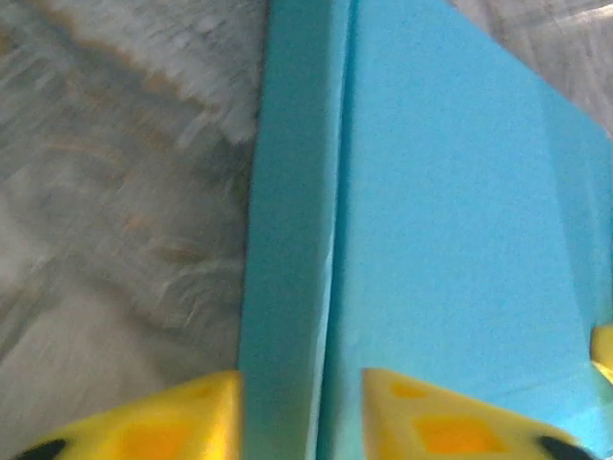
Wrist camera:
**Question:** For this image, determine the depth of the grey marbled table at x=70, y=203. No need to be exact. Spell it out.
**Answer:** Eight centimetres

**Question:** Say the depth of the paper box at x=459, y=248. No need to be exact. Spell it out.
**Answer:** Thirteen centimetres

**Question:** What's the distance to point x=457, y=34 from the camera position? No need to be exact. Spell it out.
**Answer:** Fourteen centimetres

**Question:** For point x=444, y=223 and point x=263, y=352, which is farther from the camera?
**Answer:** Point x=444, y=223

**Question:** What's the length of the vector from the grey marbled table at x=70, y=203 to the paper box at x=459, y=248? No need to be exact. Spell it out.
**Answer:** Ten centimetres

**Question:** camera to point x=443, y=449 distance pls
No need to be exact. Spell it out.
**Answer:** Seven centimetres

